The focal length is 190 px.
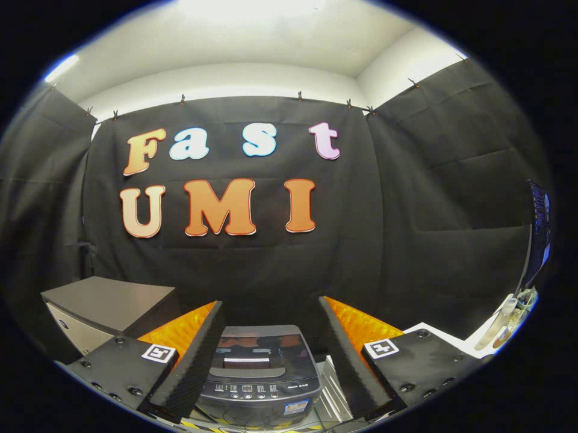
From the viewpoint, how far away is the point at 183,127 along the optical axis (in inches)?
37.03

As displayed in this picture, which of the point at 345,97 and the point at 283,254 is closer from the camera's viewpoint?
the point at 283,254

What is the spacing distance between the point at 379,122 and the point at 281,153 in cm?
79.4

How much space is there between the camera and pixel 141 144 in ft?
2.816

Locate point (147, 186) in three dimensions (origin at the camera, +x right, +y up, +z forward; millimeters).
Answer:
(-787, 200, 867)

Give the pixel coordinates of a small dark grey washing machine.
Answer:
(260, 373)

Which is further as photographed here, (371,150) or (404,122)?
(371,150)

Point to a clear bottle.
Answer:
[500,322]

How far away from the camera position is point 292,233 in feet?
3.406

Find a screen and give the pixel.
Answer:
(539, 234)

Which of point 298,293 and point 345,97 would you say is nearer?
point 298,293

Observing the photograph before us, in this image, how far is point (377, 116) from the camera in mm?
1140

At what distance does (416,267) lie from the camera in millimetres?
889

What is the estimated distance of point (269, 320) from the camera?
0.989 m

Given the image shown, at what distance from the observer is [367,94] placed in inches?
56.33

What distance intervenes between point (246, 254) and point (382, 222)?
2.779 ft

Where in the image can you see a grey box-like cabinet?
(105,310)

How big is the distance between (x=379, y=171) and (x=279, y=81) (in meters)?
1.126

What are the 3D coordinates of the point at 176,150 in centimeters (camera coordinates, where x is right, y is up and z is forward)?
(-63.9, 45.1, 92.4)

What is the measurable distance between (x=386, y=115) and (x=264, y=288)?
1525mm

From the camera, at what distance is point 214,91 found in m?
1.049
